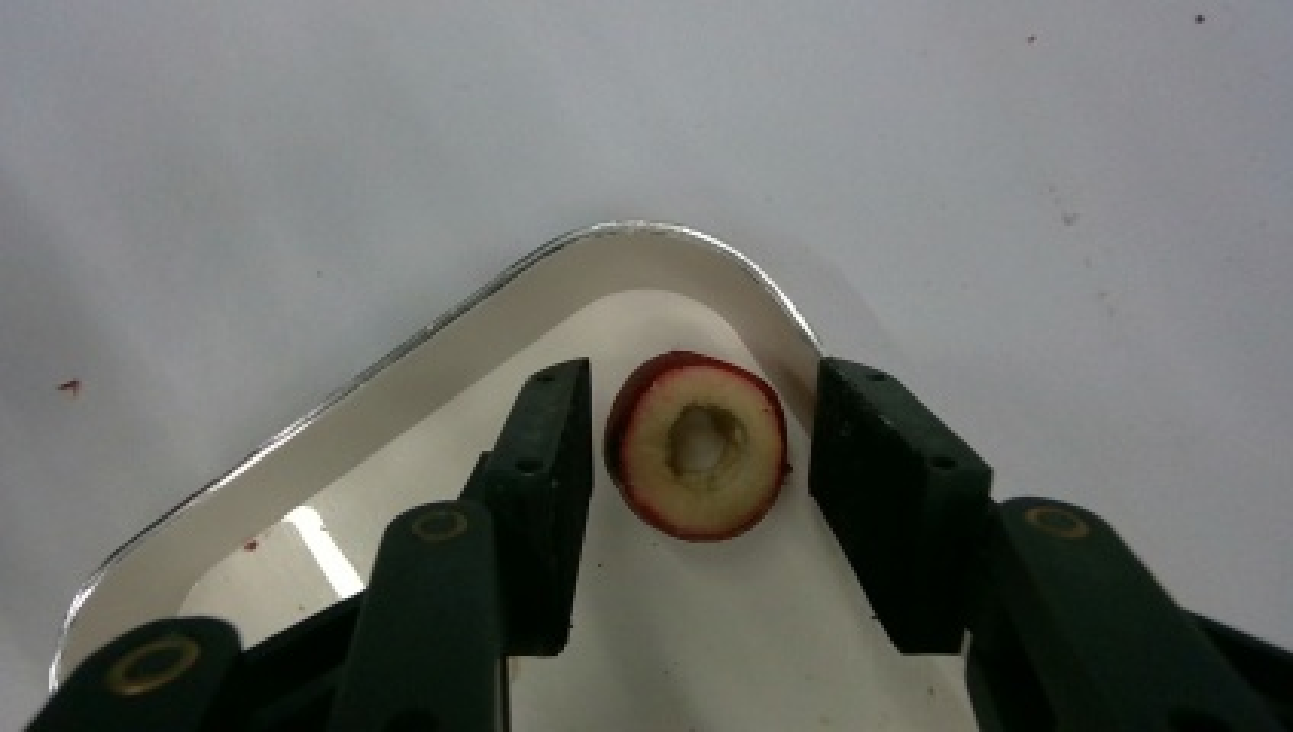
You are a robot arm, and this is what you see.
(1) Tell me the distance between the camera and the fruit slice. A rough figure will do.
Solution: 11 cm
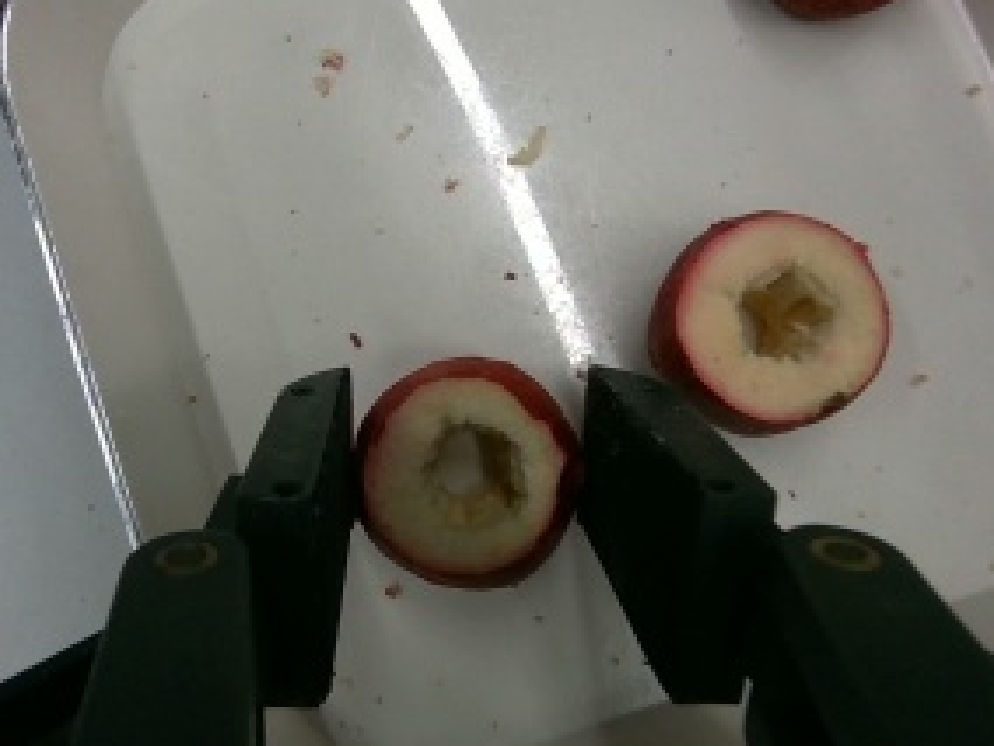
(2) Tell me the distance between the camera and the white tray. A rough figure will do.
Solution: 12 cm
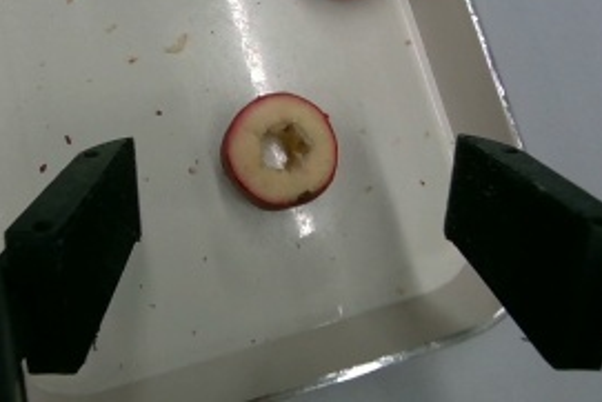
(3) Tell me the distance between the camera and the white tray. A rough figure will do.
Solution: 14 cm
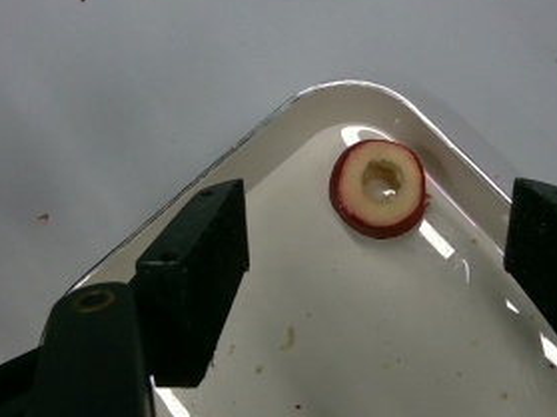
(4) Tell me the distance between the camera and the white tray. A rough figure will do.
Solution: 14 cm
